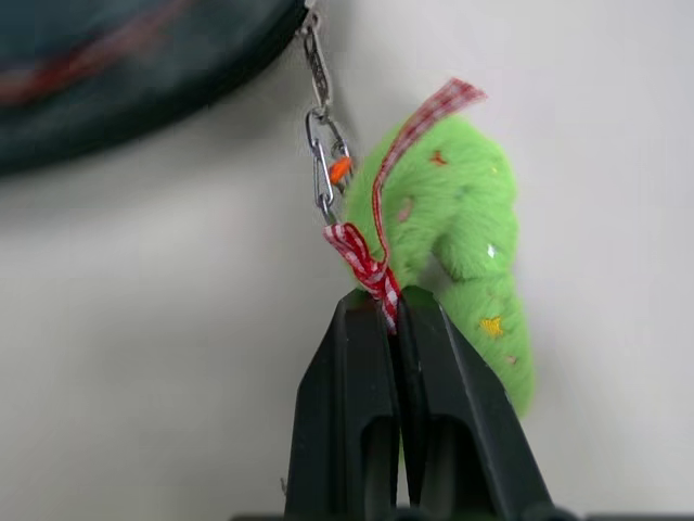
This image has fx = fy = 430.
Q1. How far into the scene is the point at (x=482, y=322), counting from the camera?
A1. 10.5 centimetres.

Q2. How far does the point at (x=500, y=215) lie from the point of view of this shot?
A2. 10.9 centimetres.

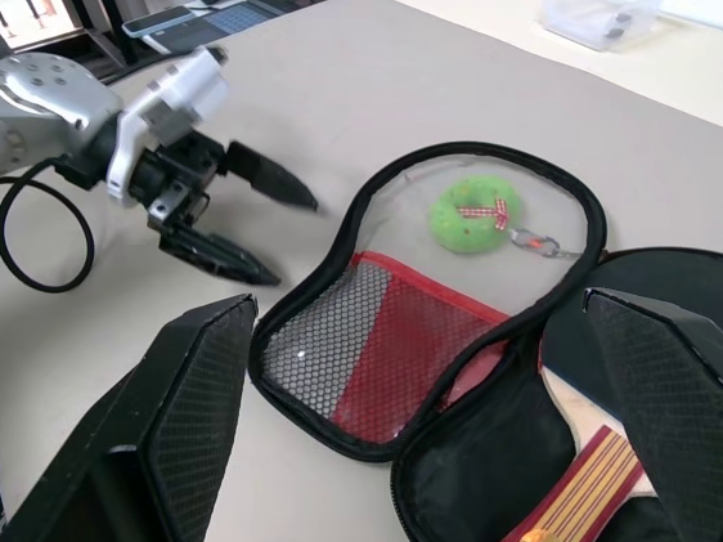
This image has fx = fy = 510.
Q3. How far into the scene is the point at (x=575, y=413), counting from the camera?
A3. 26.6 centimetres.

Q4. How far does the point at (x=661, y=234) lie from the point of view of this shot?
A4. 35.1 centimetres.

